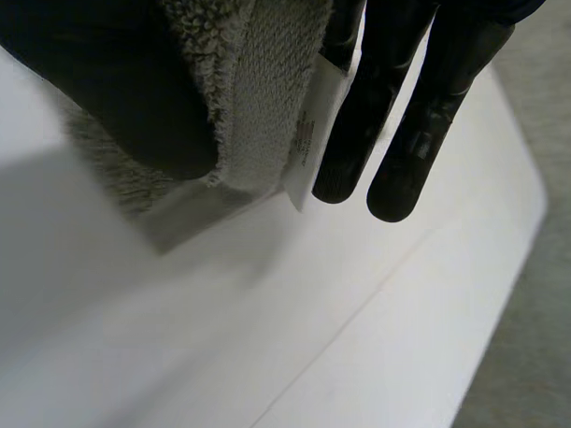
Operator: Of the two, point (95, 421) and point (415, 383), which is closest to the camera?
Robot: Point (95, 421)
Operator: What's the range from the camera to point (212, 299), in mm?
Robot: 190 mm
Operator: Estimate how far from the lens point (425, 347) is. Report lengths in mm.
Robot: 294 mm
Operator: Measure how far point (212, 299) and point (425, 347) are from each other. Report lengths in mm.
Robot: 191 mm
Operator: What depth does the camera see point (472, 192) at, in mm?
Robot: 417 mm
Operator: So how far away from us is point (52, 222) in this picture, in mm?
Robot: 152 mm
